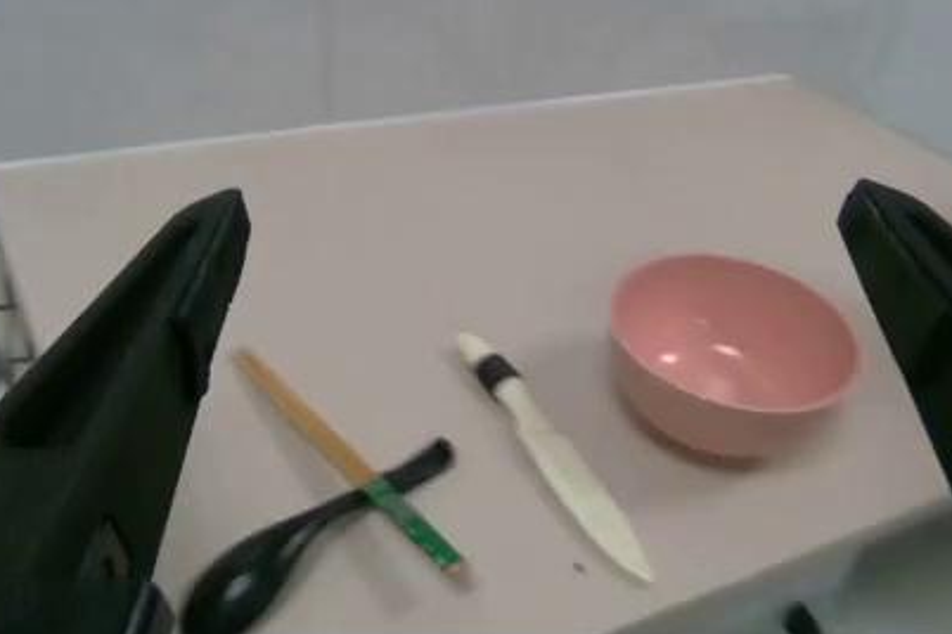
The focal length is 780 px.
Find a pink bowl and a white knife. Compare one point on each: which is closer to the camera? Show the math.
Pink bowl: at (737, 356), depth ≈ 51.0 cm
White knife: at (574, 483), depth ≈ 42.8 cm
Compare the depths: 42.8 < 51.0
Answer: white knife
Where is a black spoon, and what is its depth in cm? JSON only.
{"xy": [238, 590], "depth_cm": 35.0}
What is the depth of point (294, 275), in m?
0.59
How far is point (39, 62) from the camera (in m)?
0.66
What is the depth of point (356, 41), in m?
0.77
